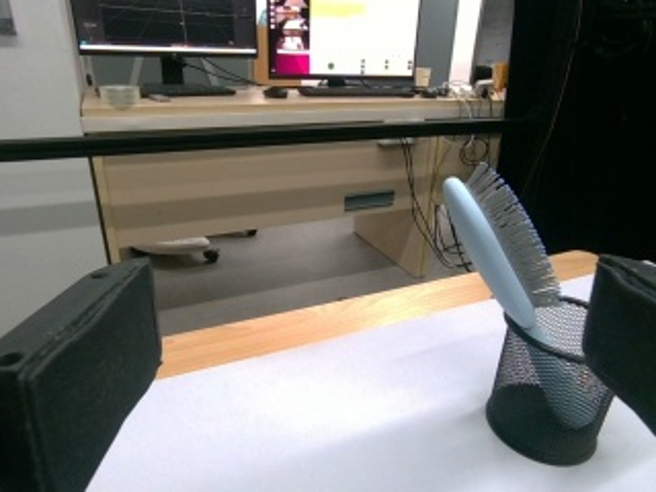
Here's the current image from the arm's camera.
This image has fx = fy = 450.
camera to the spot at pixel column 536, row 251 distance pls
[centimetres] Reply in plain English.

The camera sees the spot at pixel column 536, row 251 at a depth of 27.9 cm.

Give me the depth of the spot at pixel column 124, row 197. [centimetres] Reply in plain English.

Relative to the camera, the spot at pixel column 124, row 197 sits at a depth of 131.1 cm.

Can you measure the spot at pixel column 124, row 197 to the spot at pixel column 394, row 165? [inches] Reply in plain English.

Straight-line distance, the spot at pixel column 124, row 197 to the spot at pixel column 394, row 165: 36.5 in.

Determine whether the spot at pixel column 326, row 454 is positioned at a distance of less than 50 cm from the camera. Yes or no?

yes

